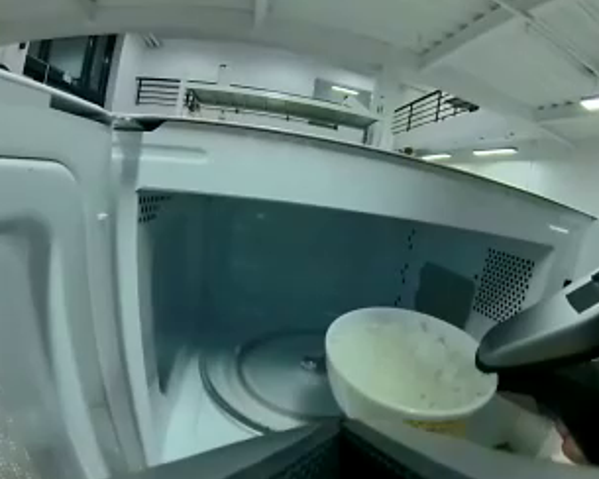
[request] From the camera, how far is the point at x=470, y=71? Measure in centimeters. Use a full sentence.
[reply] Measured from the camera, the point at x=470, y=71 is 310 cm away.
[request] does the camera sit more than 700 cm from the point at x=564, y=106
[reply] No.
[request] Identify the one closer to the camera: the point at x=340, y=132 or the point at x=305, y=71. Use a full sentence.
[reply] Measured from the camera, the closer of the point at x=340, y=132 and the point at x=305, y=71 is the point at x=340, y=132.
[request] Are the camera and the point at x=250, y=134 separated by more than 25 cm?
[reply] No.
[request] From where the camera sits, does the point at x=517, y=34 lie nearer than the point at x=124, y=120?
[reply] No.
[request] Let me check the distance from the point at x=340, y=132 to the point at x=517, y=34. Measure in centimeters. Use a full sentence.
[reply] The point at x=517, y=34 lies at a distance from the point at x=340, y=132 of about 211 cm.
